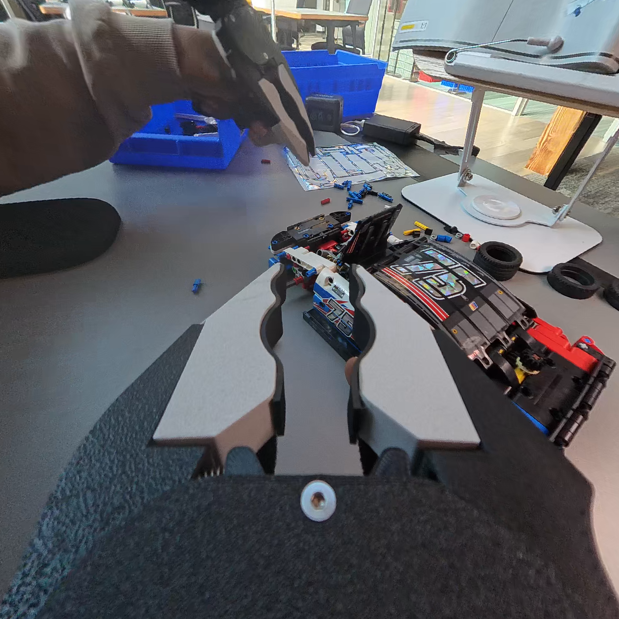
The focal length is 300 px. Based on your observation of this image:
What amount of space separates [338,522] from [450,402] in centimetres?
3.8

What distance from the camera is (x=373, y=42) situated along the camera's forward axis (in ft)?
9.643

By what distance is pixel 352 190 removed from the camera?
0.437m

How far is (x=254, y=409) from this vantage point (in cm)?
7.0

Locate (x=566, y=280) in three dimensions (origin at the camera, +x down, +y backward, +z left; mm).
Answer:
(-30, -284, -257)

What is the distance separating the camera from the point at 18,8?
2.879 m

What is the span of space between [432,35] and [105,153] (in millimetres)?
390

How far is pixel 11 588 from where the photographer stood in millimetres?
138

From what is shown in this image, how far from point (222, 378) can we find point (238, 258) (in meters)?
0.264

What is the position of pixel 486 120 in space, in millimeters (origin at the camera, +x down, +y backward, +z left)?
(-2062, -3019, -1927)

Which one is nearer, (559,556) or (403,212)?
(559,556)

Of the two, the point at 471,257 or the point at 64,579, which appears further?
the point at 471,257

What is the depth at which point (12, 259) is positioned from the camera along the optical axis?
0.297m

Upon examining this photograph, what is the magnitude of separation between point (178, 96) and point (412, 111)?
12.246ft

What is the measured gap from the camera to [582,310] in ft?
0.910

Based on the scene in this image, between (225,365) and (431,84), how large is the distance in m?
5.611

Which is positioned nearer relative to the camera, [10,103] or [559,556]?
[559,556]

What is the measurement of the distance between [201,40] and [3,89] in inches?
7.03

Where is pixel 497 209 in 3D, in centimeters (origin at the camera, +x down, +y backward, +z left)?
(-13.6, -38.2, -25.4)

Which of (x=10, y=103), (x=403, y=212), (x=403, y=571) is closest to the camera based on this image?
(x=403, y=571)

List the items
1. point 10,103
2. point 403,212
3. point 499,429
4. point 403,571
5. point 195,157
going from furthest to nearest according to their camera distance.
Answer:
1. point 195,157
2. point 403,212
3. point 10,103
4. point 499,429
5. point 403,571

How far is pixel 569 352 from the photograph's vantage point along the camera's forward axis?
189 millimetres

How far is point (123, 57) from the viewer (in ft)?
0.908
